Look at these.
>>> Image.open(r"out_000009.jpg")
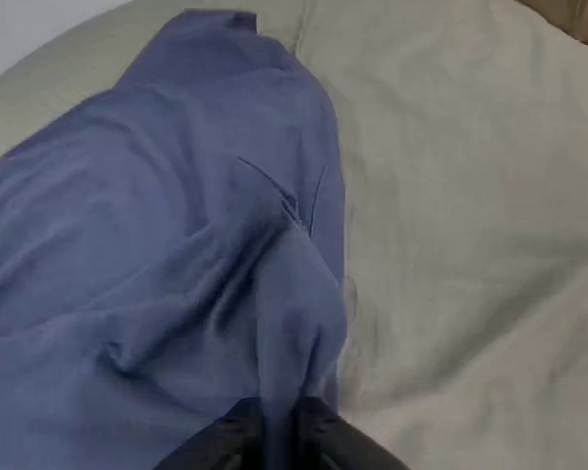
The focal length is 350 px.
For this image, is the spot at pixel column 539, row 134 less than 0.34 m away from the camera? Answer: Yes.
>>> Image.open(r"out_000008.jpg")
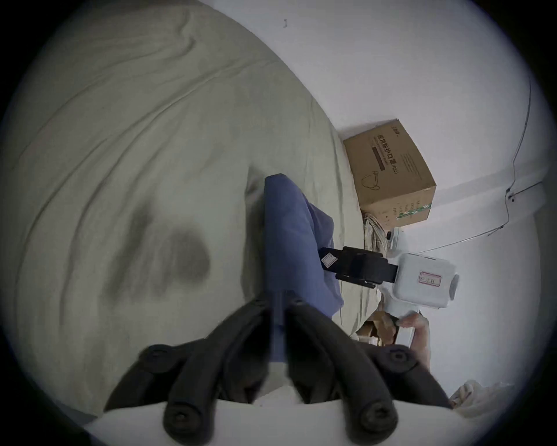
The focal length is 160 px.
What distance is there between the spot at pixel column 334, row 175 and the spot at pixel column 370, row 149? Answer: 0.666 m.
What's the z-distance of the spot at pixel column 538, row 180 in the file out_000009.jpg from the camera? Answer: 0.200 m.
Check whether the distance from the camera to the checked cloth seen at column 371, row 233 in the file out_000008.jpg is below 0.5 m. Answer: No.
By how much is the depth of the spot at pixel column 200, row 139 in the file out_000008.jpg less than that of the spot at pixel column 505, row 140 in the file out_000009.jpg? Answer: 0.068 m.
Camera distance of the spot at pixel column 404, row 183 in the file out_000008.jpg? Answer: 0.746 m.
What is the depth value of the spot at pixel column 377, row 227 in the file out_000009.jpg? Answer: 0.197 m.
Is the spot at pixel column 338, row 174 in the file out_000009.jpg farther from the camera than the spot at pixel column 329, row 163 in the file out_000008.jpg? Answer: No.
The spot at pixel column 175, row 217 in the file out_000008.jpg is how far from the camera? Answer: 0.123 m.
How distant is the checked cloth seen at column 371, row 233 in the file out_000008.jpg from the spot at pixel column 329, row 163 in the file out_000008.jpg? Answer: 0.495 m.
